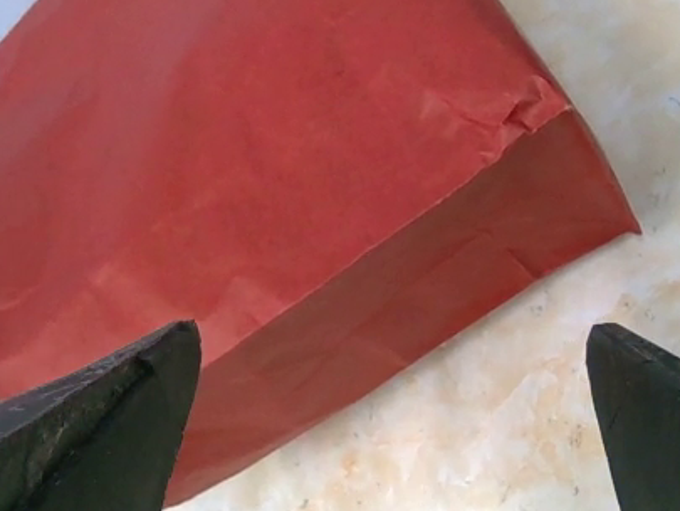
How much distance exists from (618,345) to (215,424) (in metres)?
0.197

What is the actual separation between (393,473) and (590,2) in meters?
0.269

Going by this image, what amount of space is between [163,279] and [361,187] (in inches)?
3.50

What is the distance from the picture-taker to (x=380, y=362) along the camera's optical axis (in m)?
0.306

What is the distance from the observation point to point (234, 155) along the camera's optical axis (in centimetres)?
26.1

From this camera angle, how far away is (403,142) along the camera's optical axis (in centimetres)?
22.0

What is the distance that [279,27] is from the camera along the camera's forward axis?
27.1cm

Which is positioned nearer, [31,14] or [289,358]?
[289,358]

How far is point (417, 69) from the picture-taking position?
8.86 inches

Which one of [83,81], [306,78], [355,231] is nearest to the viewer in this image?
[355,231]

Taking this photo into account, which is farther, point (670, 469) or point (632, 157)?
point (632, 157)

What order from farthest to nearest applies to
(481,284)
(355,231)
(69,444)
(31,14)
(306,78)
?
(31,14), (481,284), (306,78), (355,231), (69,444)

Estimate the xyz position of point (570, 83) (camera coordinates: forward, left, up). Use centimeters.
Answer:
(32.9, -11.9, 8.9)

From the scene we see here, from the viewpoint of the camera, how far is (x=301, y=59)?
0.843 feet

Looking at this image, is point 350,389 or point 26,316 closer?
point 26,316

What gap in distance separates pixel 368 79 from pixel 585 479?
19.2cm

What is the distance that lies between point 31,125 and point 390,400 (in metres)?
0.240

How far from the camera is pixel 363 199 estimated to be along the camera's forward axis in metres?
0.224

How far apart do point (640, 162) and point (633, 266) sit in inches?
1.97

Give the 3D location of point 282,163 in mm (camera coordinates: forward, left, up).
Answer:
(247, 21, 34)

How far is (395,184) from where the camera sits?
219 mm

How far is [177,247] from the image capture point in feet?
0.858

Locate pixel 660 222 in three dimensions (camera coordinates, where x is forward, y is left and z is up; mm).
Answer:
(281, -144, 15)
